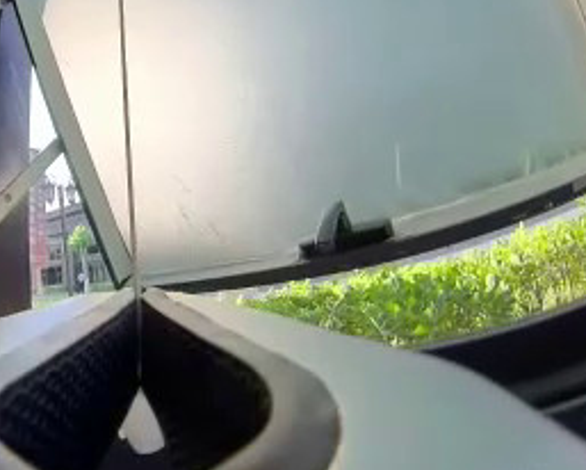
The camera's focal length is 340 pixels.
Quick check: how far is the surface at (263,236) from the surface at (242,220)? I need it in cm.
3.7
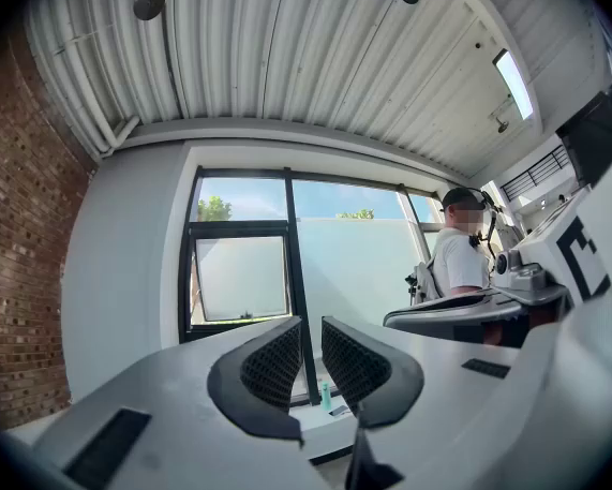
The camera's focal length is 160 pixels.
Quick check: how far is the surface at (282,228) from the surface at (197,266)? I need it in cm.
83.9
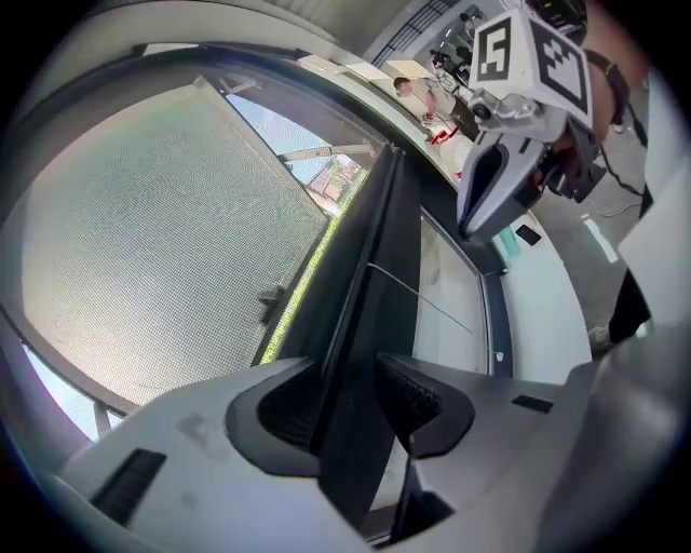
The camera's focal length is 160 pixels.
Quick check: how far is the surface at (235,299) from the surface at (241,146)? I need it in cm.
48.1
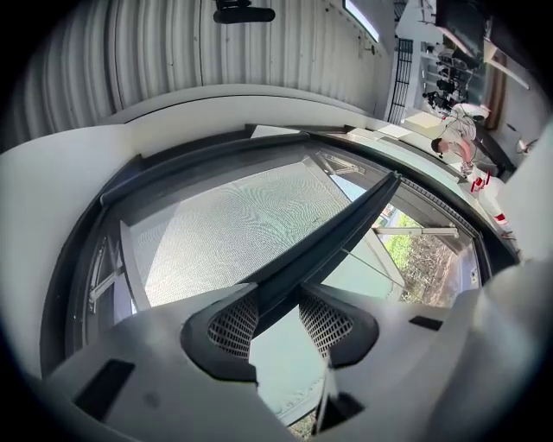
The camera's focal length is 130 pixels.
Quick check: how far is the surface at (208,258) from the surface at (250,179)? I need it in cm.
32.0
